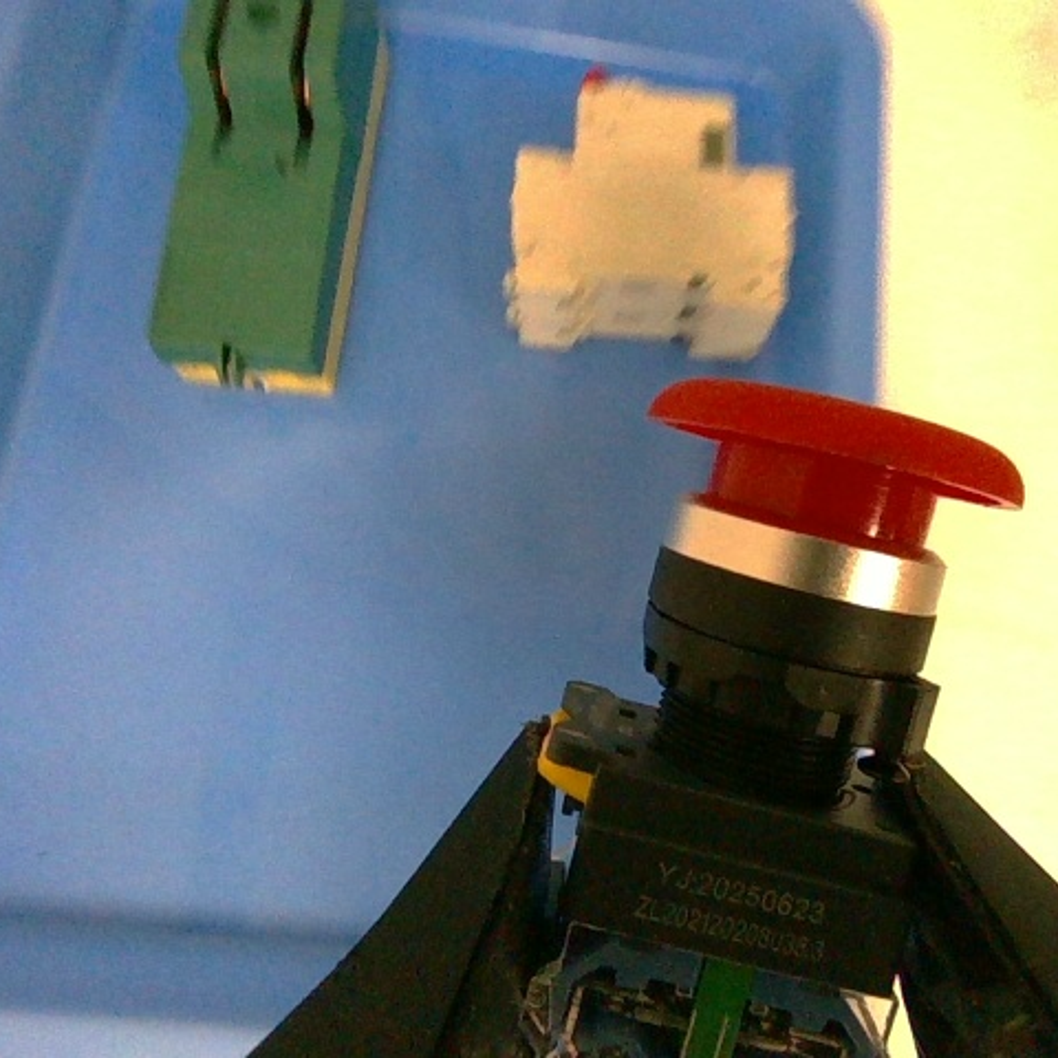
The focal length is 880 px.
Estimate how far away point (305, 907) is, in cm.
22.6
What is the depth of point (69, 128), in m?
0.256
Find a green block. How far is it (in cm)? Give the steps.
Position in the image: (283, 76)
Edges: (180, 180), (362, 200)
Span in the image = √((362 - 180)² + (200 - 180)²) = 183 px
Actual span ≈ 4.9 cm
Depth = focal length · actual span / span in the image = 880 · 4.9 / 183 = 23.6 cm
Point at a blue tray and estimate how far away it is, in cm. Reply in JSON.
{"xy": [234, 633], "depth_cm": 24.1}
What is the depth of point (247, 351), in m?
0.233
